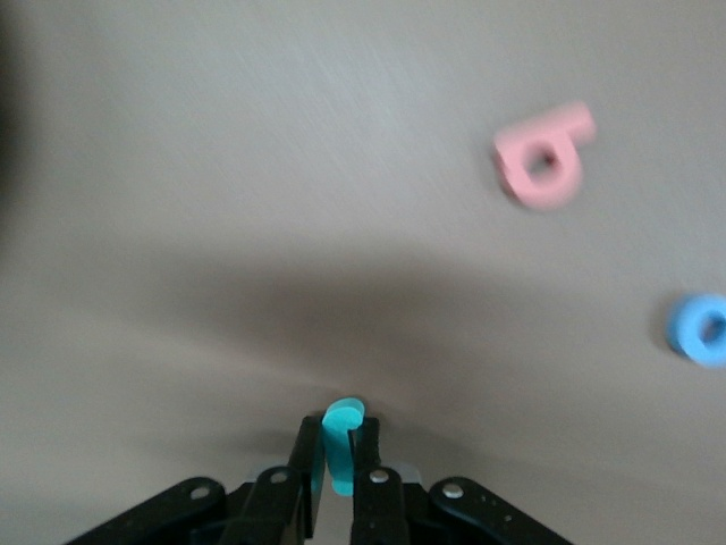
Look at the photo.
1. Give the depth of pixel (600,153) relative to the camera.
Maybe 151 millimeters.
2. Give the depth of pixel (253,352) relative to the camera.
Maybe 159 millimeters.
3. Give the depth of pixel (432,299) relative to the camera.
Maybe 157 millimeters.
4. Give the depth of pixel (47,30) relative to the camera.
Maybe 140 millimeters.
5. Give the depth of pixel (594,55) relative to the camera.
Maybe 145 millimeters.
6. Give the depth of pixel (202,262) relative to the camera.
Maybe 153 millimeters.
